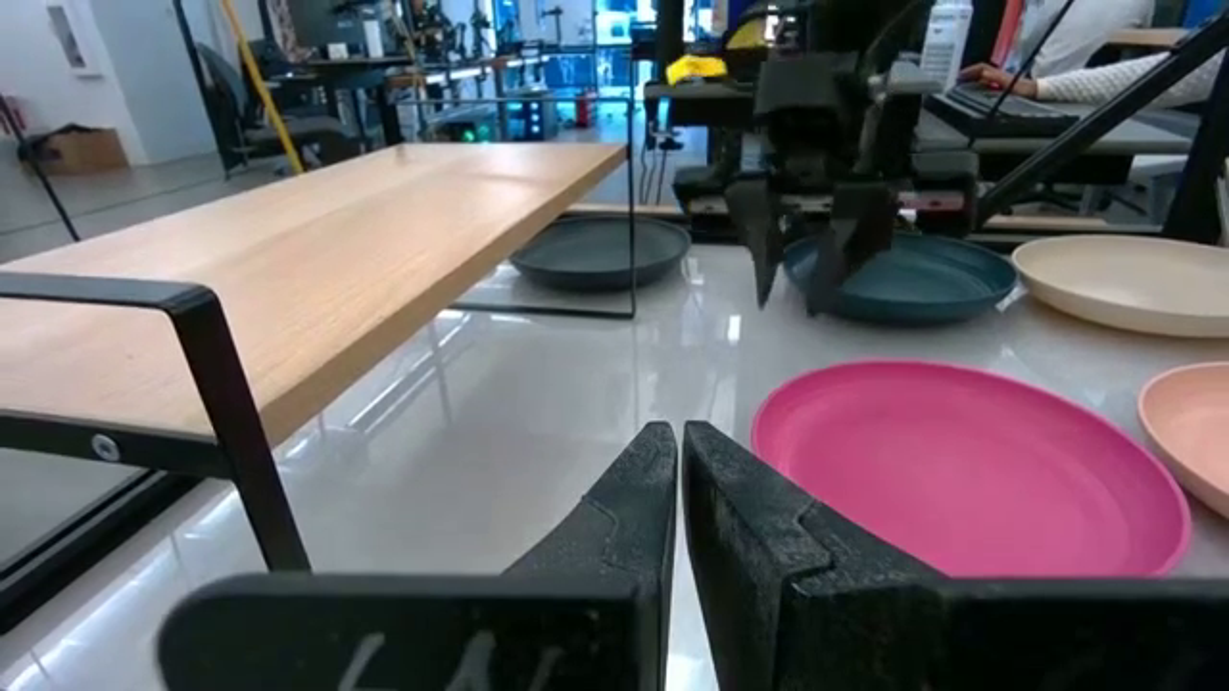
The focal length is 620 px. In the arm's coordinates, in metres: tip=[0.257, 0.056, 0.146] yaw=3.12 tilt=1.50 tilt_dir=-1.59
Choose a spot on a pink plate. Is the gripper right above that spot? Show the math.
Pink plate: pixel (974, 469)
Spot straight below the gripper: below the picture
Error right in the picture ~ 0.176 m
Error up in the picture ~ 0.188 m
Picture right, in the arm's axes = (cos(yaw), sin(yaw)) = (cos(3.12), sin(3.12)) = (-1.000, 0.022)
Picture up, in the arm's axes = (-sin(yaw), cos(yaw)) = (-0.022, -1.000)
Move = error right * picture right + error up * picture up = 0.176 * (-1.000, 0.022) + 0.188 * (-0.022, -1.000) = (-0.180, -0.184) m
Goal = tip + move = (0.257, 0.056) + (-0.180, -0.184) = (0.077, -0.128) m
Distance to move = sqrt((-0.180)**2 + (-0.184)**2) = 0.257 m
Lined up (within 0.02 m)? 0.257 >= 0.02, so no
